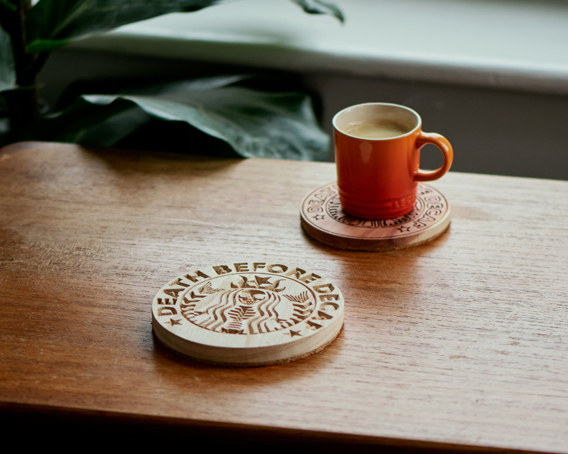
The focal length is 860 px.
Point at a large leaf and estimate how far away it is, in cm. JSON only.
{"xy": [200, 112], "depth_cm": 71.4}
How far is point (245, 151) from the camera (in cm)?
70.7
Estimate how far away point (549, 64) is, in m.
0.83
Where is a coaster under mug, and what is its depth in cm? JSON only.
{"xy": [374, 230], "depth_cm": 58.0}
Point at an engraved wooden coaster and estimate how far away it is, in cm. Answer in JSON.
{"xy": [247, 314], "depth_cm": 49.6}
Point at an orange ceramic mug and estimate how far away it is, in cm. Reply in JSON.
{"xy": [381, 158], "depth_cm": 57.0}
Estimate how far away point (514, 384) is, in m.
0.47
